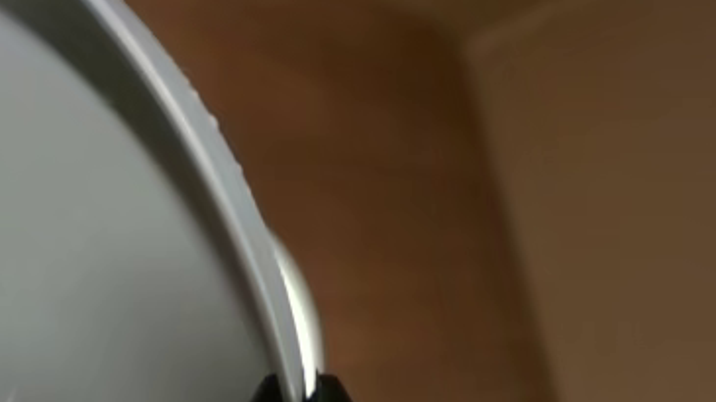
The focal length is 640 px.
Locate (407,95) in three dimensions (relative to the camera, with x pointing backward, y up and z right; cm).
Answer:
(-71.9, 11.9, 5.4)

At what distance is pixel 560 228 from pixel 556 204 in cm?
2.8

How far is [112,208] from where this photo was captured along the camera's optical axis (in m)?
0.11

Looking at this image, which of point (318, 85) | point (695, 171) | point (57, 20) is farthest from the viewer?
point (695, 171)

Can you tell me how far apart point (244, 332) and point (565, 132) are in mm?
726

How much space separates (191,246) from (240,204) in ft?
0.05

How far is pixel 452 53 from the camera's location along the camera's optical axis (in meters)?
0.86

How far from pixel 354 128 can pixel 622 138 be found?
1.054 ft

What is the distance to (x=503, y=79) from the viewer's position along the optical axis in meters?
0.82

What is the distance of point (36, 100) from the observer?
10.5 cm

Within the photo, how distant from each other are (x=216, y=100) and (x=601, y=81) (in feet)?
1.57

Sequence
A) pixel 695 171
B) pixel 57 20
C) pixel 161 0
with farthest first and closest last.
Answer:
pixel 695 171 → pixel 161 0 → pixel 57 20

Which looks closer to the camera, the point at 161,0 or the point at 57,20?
the point at 57,20

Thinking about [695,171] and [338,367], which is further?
[695,171]

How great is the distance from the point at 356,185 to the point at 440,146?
19.0 centimetres

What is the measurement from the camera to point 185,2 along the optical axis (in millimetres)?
484

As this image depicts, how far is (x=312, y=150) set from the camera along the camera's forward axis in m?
0.55

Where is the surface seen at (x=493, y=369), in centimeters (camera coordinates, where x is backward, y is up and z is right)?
(-66.7, -17.0, 13.5)

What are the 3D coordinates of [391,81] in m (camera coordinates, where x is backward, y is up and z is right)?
(-0.701, 0.132, 0.035)

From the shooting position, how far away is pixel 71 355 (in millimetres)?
113

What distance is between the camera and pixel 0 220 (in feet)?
0.36

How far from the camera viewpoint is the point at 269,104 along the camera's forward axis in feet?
1.73
